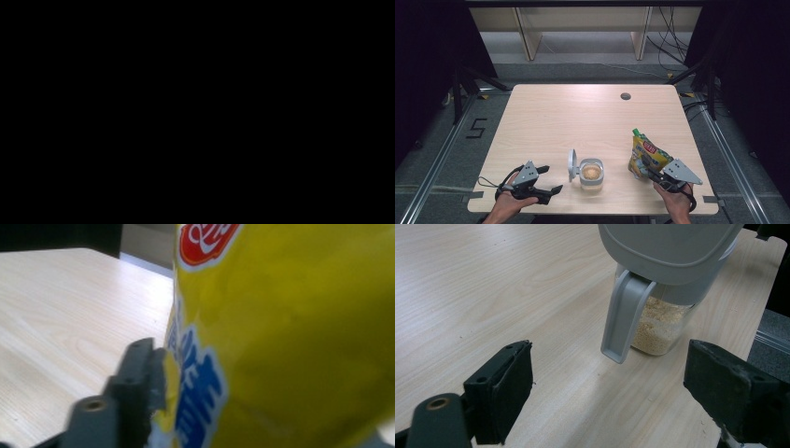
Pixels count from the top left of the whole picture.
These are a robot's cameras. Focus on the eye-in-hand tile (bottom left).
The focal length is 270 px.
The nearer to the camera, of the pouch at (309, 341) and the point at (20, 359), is the pouch at (309, 341).
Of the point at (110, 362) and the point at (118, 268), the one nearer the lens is the point at (110, 362).
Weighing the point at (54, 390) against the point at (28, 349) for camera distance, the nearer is the point at (54, 390).
